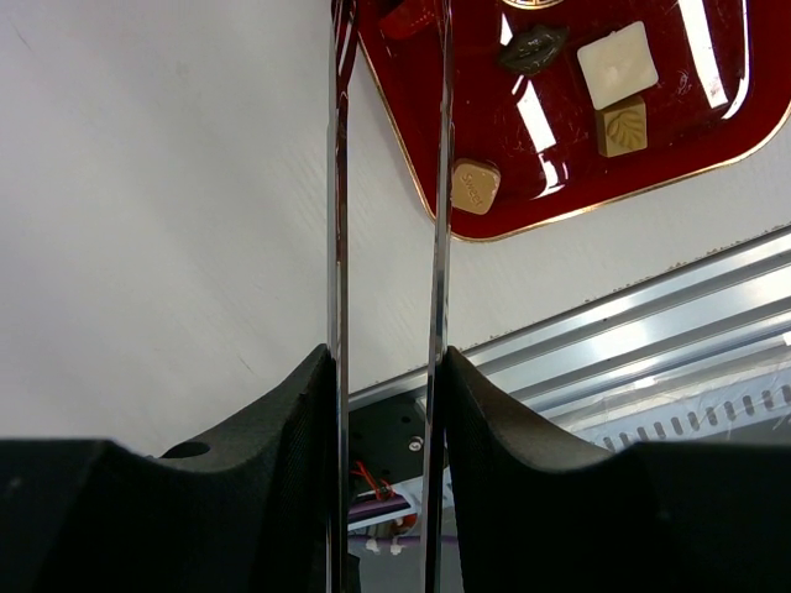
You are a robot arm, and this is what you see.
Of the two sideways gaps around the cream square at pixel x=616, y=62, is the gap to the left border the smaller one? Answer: no
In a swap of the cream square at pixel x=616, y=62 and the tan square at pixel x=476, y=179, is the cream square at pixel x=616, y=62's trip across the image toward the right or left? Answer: left
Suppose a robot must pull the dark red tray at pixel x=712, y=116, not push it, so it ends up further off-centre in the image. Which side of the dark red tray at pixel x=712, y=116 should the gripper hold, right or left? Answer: right
